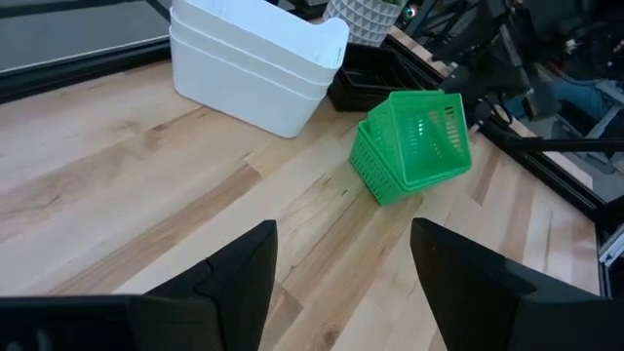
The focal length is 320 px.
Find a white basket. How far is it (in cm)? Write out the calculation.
Pixel: (213, 82)
Opposite edges: (172, 60), (306, 121)
Apparent span = sqrt((306 - 172)**2 + (121 - 60)**2) = 147 px
Real span ~ 17.5 cm
Depth = focal length * real span / apparent span = 320 * 17.5 / 147 = 38.1 cm
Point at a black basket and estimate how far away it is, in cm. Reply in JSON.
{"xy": [373, 74], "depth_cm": 61.1}
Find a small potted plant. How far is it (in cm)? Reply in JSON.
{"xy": [369, 16], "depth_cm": 56.8}
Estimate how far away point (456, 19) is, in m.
2.615
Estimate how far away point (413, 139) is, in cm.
48.0
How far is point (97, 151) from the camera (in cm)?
32.1
